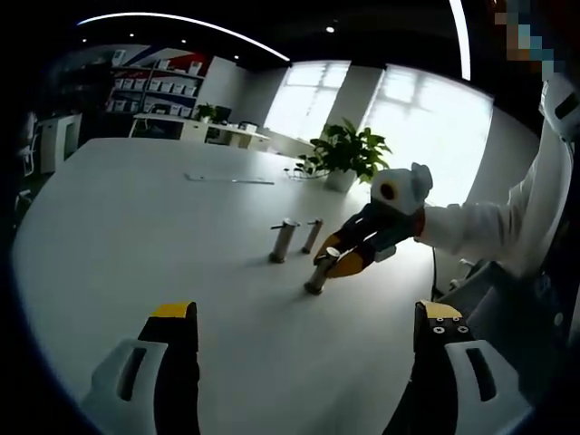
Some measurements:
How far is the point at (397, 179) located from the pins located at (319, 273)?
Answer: approximately 6.1 inches
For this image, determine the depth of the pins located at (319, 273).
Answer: approximately 9.3 inches
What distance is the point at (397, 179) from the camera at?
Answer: approximately 8.7 inches
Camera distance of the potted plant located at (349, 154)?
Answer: approximately 33.1 inches
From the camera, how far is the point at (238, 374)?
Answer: approximately 4.5 inches
